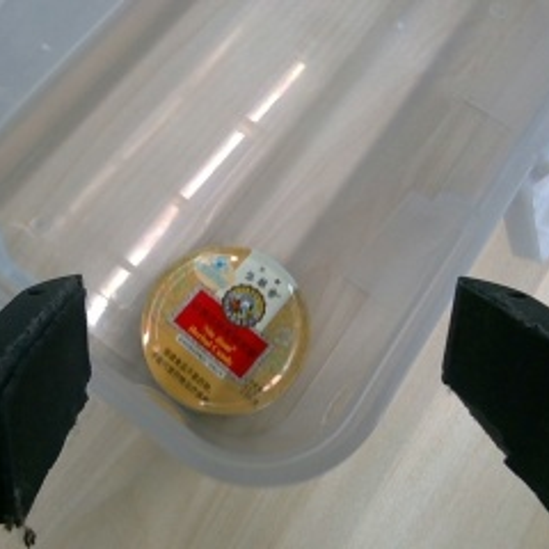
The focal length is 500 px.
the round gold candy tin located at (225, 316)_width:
6.8 centimeters
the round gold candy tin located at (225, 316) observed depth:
20.3 centimeters
